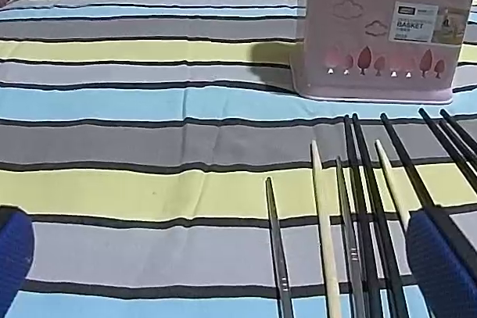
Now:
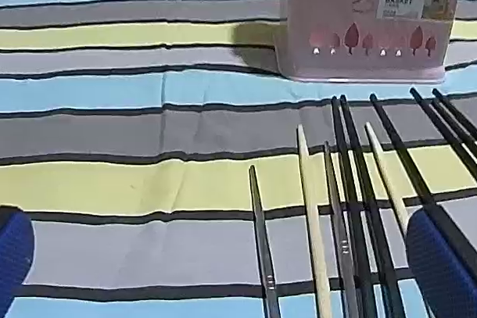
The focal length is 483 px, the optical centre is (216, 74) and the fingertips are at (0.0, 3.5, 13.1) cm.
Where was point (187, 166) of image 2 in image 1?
[207, 176]
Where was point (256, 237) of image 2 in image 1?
[271, 243]
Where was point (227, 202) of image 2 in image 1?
[244, 211]
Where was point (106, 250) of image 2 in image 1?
[129, 252]
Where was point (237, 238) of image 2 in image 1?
[253, 244]
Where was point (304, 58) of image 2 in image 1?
[319, 77]
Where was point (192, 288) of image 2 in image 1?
[211, 288]
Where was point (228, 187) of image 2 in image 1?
[246, 196]
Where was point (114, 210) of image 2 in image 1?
[138, 215]
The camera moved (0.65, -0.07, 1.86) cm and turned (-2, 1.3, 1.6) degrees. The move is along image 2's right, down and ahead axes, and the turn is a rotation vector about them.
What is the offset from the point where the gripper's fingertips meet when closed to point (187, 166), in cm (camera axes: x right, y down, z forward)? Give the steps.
In image 1: (207, 176)
Lens distortion: small
Without the rotation = (207, 176) rotated by (2, -1.3, -1.6) degrees = (199, 159)
Parallax in x = 199 - 187 = 12 px
Pixels from centre = 199 - 216 = -17 px
Depth = (focal length · move right - pixels from centre · move ahead) / parallax = (483 · 0.65 - (-17) · 1.86) / 12 = (313.95 - (-31.62)) / 12 = 345.57 / 12 = 28.8 cm
Right of the camera = (x - centre x) · depth / focal length = (187 - 216) · 28.8 / 483 = -1.7 cm
Down from the camera = (y - centre y) · depth / focal length = (166 - 74) · 28.8 / 483 = 5.5 cm
From the fingertips = (right, down, depth) - fingertips = (-1.7, 5.5, 28.8) - (0.0, 3.5, 13.1) = (-1.7, 2.0, 15.7) cm
Between the fingers? no
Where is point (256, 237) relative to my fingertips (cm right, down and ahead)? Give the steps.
In image 1: (271, 243)
Lens distortion: too large to triangulate
Depth by eye ≈ 24.0 cm
Right of the camera ≈ 2.0 cm
Down from the camera ≈ 8.4 cm
From the fingertips = (right, down, depth) - fingertips = (2.0, 8.4, 24.0) - (0.0, 3.5, 13.1) = (2.0, 4.9, 10.9) cm
Between the fingers? no
